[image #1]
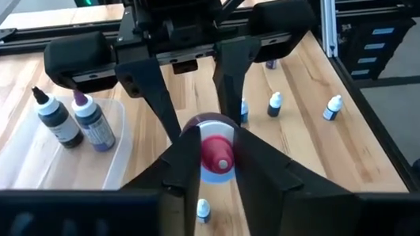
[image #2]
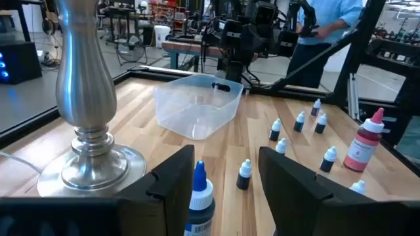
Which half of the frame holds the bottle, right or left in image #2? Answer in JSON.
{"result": "right"}
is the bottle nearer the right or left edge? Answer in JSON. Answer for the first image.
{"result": "left"}
